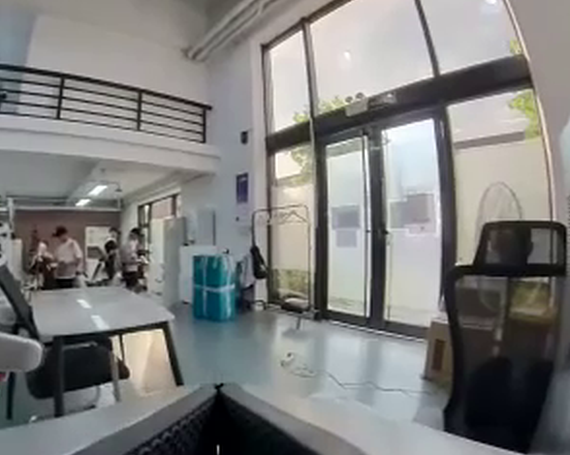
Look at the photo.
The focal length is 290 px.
(1) Length of the straight line joining the spot at <295, 53> and the spot at <475, 173>? Measure in feet. Digits only.
Solution: 10.2
(2) How far away from the viewer does the spot at <475, 173> sit? Measure in feet. Digits only.
Solution: 8.8
(3) What distance separates the spot at <353, 128> from the camera? Measure in feet. Digits only.
Solution: 11.7
